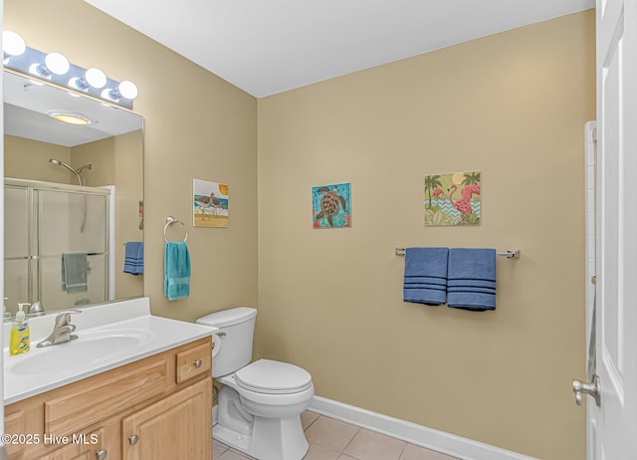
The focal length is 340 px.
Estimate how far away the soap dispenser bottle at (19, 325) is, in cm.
134.4
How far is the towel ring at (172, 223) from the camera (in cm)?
207.0
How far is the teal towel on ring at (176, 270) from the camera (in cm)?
202.0
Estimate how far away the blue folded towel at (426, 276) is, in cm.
202.1
